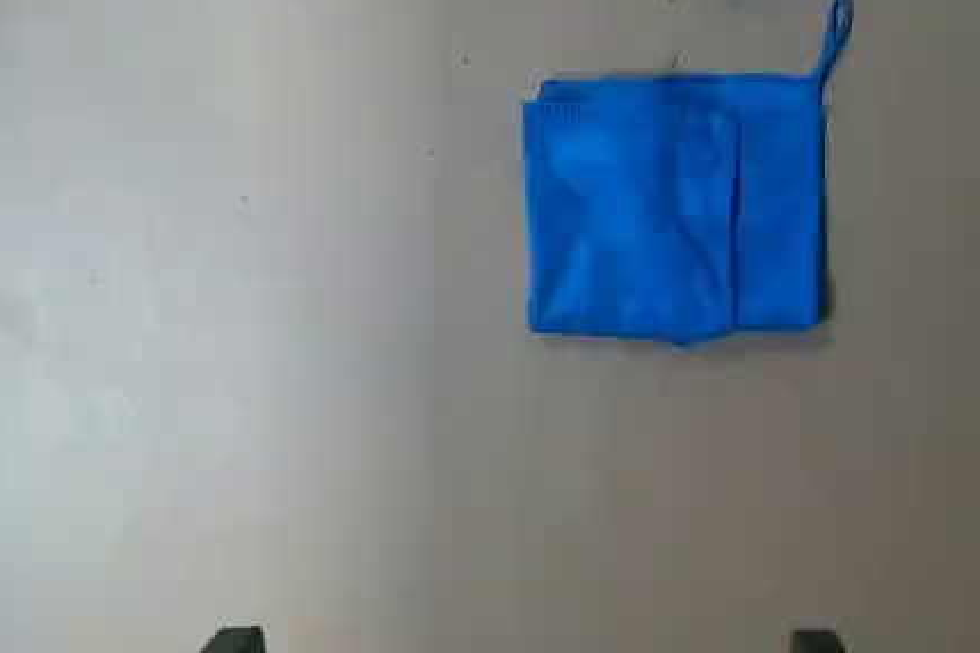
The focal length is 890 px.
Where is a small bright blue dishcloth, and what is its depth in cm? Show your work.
Pixel: (675, 186)
Edges: (526, 171), (823, 171)
Apparent size = 823 - 526 = 297 px
Physical size ≈ 16.9 cm
Depth = focal length · physical size / apparent size = 890 · 16.9 / 297 = 50.6 cm
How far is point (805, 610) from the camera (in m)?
0.56
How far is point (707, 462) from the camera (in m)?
0.54
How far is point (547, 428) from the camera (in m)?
0.54
